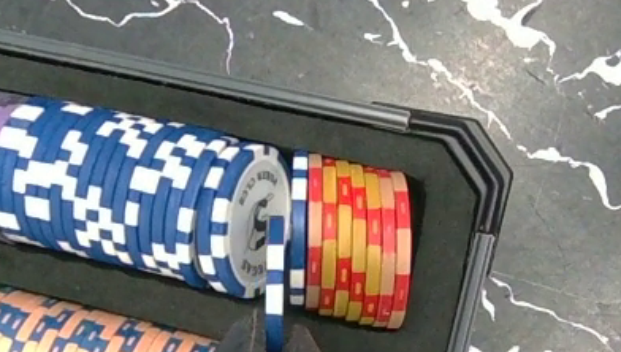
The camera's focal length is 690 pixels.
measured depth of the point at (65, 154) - 165 mm
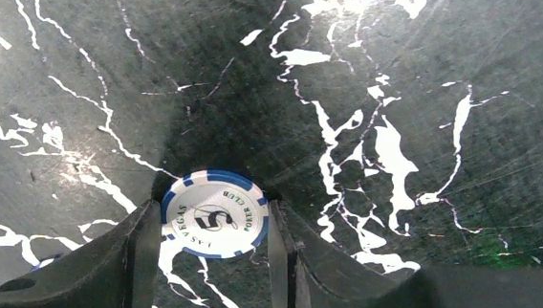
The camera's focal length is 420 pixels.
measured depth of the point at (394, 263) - 171 mm
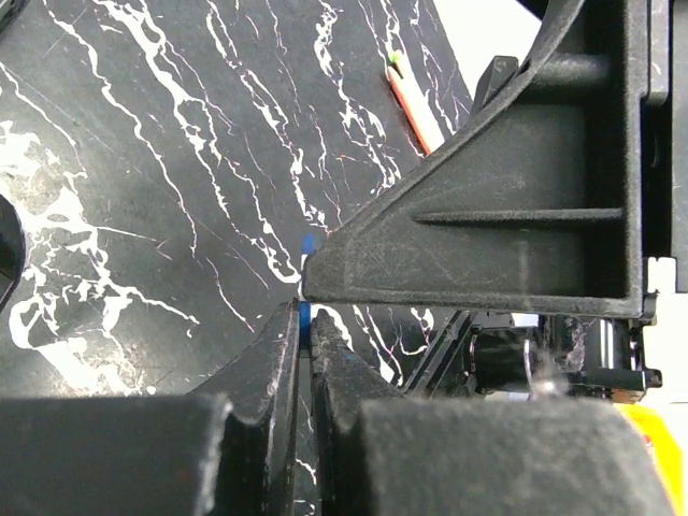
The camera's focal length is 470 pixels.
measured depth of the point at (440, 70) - 525 mm
